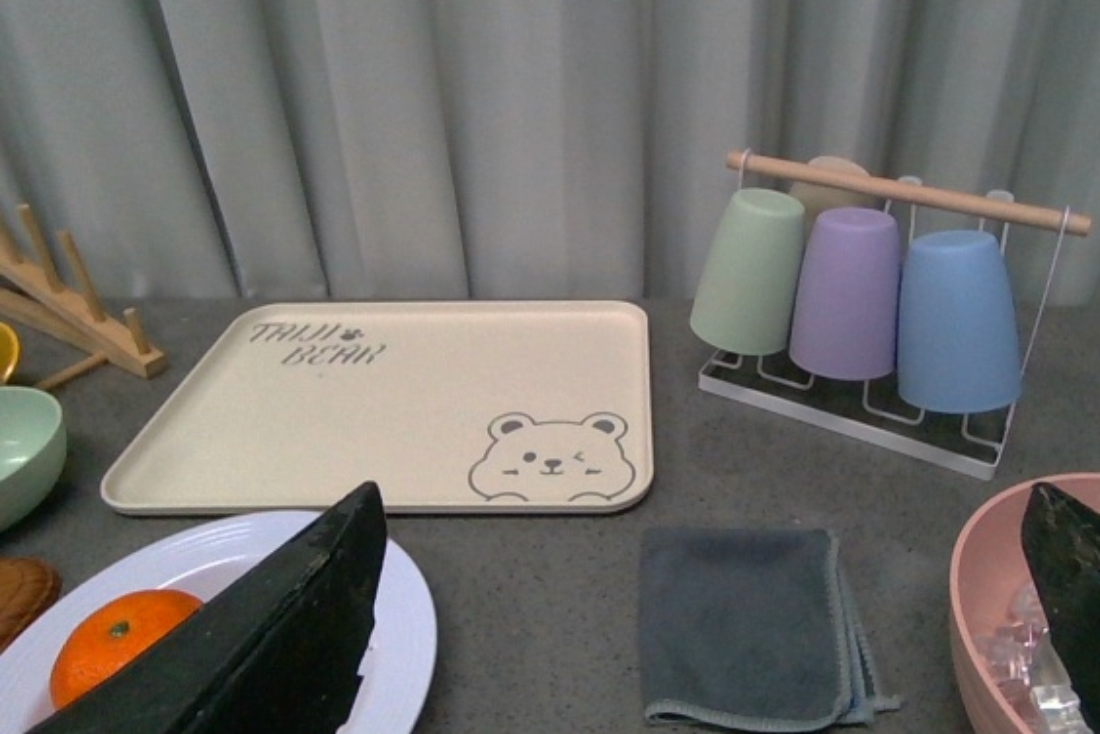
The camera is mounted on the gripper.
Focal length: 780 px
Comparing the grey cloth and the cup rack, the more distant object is the cup rack.
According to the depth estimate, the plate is 15.8 inches from the camera.
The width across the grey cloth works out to 4.8 inches.
